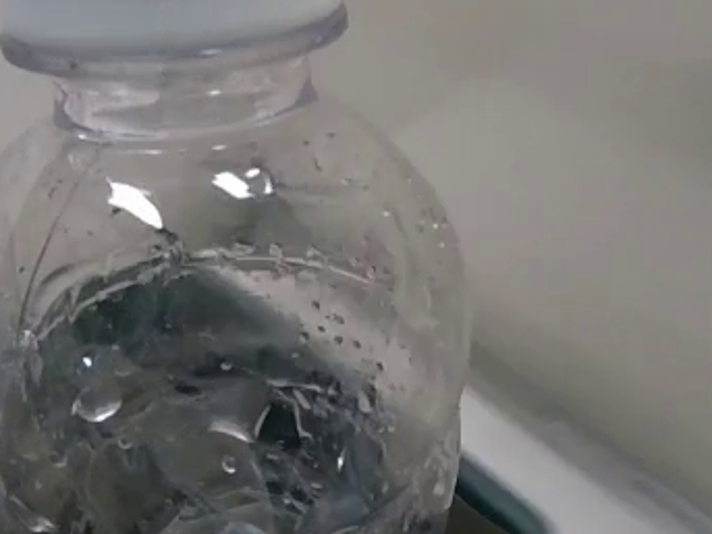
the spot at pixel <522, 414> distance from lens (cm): 80.6
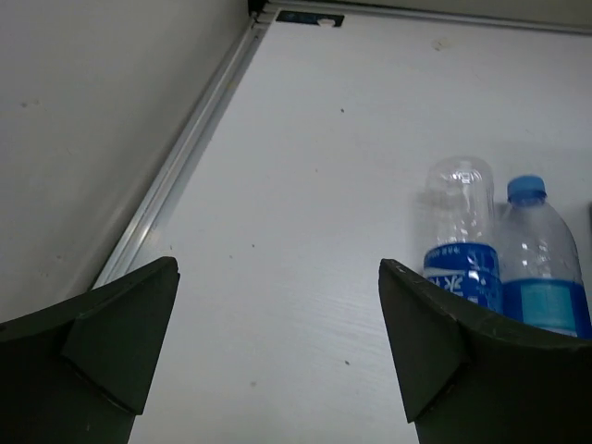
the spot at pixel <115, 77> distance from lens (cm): 39.0
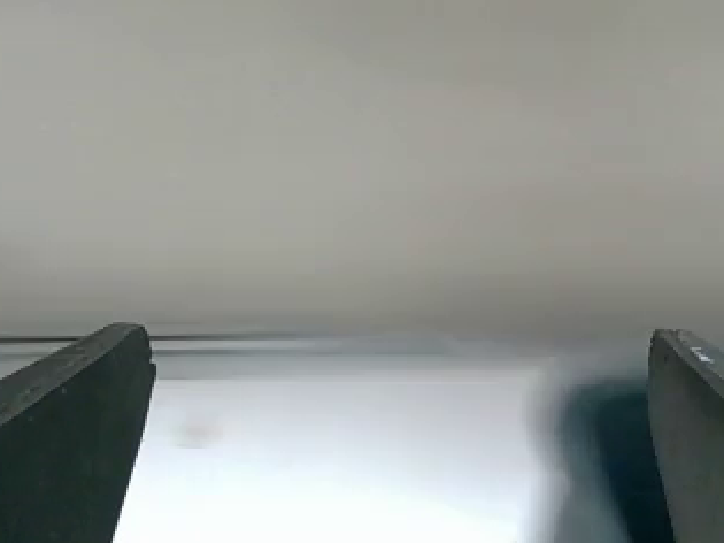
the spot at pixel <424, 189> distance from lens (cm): 69.9
